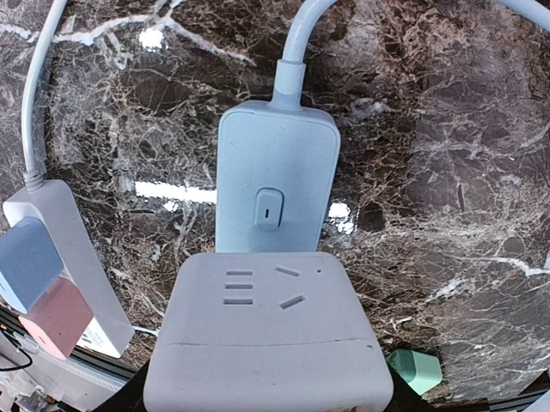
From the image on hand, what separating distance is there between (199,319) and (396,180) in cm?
10.6

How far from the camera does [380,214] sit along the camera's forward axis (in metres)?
0.139

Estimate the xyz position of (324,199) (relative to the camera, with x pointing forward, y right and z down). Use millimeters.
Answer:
(109, 21, -3)

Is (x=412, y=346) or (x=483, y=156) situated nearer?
(x=483, y=156)

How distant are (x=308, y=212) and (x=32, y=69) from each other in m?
0.164

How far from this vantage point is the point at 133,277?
19.5cm

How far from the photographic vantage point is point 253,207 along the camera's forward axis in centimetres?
11.5

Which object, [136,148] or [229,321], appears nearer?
[229,321]

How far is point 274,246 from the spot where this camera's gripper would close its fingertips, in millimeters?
46

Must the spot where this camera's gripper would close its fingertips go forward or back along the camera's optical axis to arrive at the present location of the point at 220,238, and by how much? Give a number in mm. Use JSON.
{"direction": "forward", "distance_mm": 32}

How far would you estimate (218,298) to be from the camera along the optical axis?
0.251 ft

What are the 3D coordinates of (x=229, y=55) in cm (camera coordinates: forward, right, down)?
(11.2, -1.6, -6.4)

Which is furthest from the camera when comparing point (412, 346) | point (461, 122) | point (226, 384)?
point (412, 346)

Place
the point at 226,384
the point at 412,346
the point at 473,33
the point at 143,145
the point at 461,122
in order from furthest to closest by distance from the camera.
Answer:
the point at 412,346, the point at 143,145, the point at 461,122, the point at 473,33, the point at 226,384

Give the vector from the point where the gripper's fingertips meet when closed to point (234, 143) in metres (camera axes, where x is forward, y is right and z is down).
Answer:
(0.010, -0.012, -0.074)

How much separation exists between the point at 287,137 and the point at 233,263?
0.150 ft

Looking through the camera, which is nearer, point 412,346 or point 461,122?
point 461,122

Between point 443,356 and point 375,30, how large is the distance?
0.241m

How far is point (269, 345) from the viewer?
0.063 metres

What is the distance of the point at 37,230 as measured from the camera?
137mm

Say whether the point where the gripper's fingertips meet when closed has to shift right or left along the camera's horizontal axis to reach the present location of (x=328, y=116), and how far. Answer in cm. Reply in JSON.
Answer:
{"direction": "right", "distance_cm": 2.3}

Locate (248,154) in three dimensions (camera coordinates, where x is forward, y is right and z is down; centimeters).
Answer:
(10.4, -0.7, -1.9)

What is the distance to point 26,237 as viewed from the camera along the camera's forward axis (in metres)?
0.128

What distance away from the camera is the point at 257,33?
10.6 cm

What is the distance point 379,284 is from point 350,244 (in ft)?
0.120

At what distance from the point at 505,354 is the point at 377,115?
0.258 meters

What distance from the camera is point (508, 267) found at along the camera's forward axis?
0.463 feet
